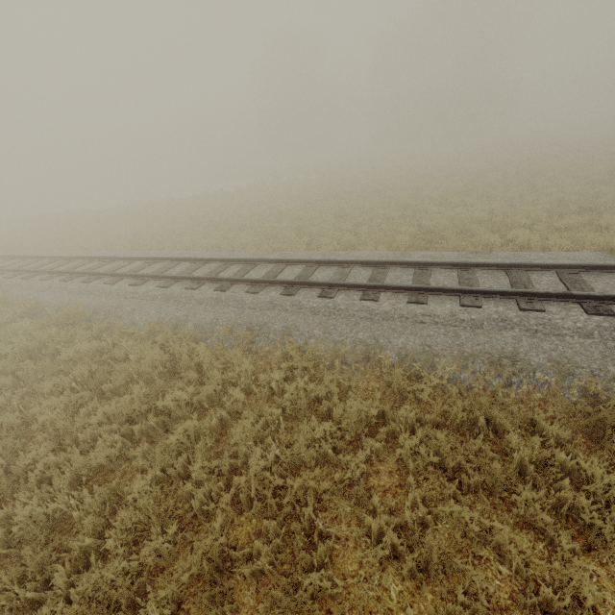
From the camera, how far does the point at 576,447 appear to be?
171 inches

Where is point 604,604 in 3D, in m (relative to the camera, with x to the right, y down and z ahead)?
(2.87, 2.87, 2.97)

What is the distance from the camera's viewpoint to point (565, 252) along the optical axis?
28.6 ft

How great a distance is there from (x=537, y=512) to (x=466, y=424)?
1.41 meters

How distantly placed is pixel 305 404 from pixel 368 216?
11551 mm

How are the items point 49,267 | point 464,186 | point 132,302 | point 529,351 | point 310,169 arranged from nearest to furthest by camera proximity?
point 529,351, point 132,302, point 49,267, point 464,186, point 310,169

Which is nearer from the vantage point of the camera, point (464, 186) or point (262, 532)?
point (262, 532)

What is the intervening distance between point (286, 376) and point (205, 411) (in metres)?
1.67

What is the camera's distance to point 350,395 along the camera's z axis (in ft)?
18.0

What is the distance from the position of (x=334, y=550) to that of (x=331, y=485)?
0.68 m

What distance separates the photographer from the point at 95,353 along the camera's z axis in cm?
773

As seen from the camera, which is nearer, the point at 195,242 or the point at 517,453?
the point at 517,453

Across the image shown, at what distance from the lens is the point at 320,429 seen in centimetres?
471

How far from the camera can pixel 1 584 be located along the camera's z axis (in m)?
3.48

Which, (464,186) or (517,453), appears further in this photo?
(464,186)

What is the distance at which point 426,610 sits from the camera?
3.09 m

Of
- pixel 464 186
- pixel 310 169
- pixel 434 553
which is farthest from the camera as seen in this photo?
pixel 310 169

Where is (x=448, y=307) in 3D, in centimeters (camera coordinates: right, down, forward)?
(302, 1, 660)

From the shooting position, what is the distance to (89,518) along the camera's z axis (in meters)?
3.88

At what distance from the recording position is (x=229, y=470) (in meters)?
4.56

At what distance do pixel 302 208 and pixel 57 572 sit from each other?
62.0 ft

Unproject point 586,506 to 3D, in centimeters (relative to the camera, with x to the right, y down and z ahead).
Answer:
(310, 222, 342)

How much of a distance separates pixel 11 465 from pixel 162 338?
11.3 feet
